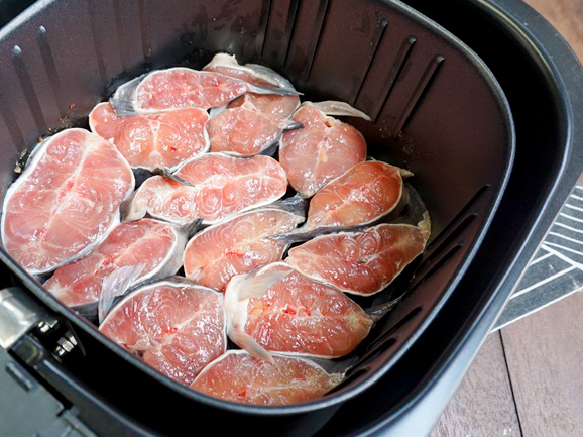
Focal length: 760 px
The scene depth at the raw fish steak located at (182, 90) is 0.415 meters.
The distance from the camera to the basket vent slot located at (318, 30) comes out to 0.392 meters.
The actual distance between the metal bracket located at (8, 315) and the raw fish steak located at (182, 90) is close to 0.185 meters.
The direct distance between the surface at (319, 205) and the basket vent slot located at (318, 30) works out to 0.090 meters.
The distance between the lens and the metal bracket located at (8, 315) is 0.277 meters.
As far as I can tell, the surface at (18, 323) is 0.276 meters from the camera.
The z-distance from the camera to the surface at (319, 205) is 0.390 meters.
